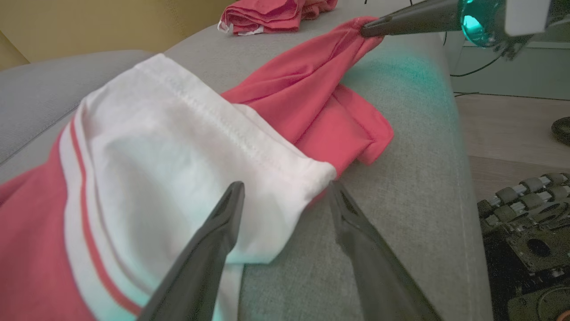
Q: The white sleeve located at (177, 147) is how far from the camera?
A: approx. 11.2 centimetres
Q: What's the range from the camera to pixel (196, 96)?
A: approx. 12.4 centimetres
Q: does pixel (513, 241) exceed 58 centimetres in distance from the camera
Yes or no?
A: no
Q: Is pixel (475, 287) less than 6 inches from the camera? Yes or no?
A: yes
